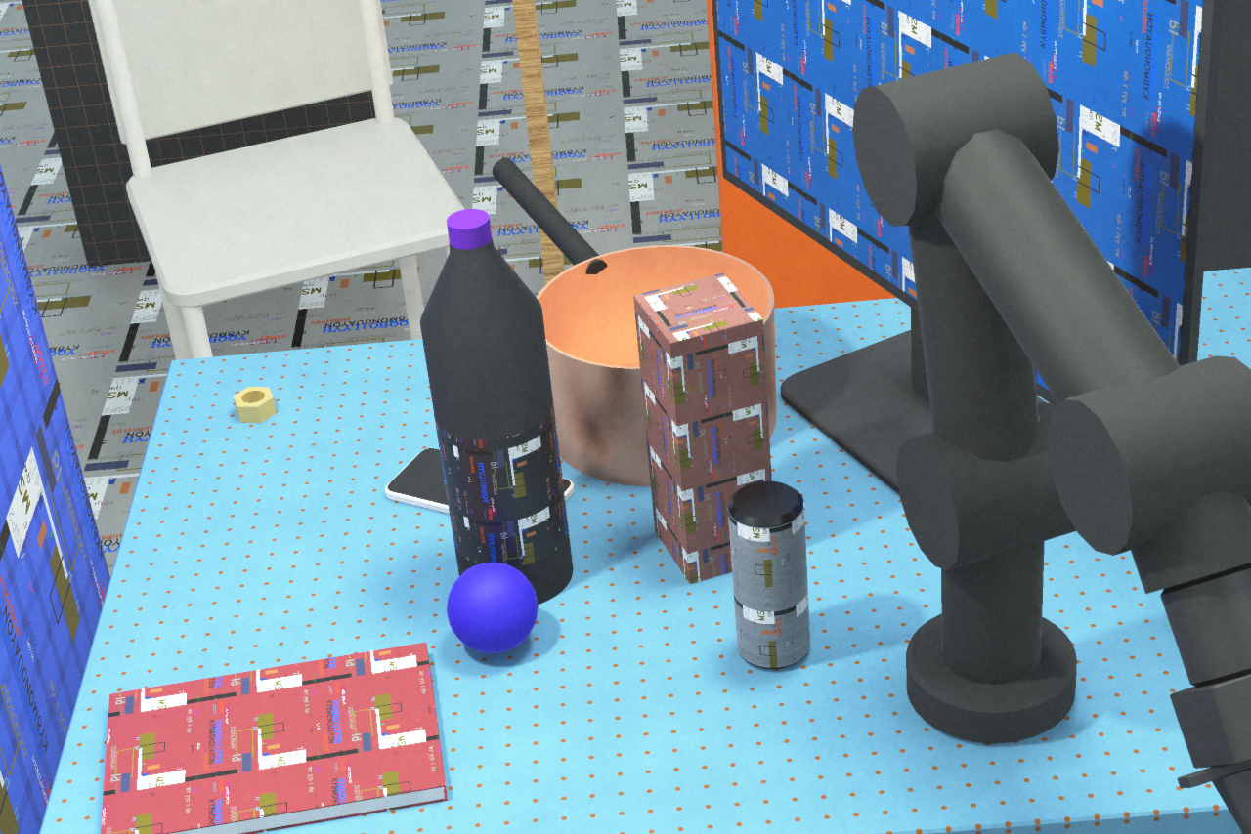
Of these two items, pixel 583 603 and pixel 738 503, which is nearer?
pixel 738 503

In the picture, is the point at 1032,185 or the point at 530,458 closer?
the point at 1032,185

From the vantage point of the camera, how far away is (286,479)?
1812 millimetres

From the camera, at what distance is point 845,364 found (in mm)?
1872

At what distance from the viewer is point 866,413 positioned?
1.805 metres

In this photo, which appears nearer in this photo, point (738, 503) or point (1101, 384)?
point (1101, 384)

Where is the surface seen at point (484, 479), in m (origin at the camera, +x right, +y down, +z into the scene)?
(-0.103, 0.046, 1.574)

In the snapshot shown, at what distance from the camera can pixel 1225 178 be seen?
116.67 inches

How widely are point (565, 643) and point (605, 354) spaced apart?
37.3 centimetres

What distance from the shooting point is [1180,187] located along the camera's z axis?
1.410 m

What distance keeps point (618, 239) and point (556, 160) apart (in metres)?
0.363

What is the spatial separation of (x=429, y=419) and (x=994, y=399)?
64.8 centimetres

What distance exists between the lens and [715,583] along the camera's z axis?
164.5 cm

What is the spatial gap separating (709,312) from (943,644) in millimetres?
289

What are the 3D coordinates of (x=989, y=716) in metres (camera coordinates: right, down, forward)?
(0.244, 0.201, 1.453)

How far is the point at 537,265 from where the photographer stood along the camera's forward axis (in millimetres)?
3885

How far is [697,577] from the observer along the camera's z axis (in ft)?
5.396
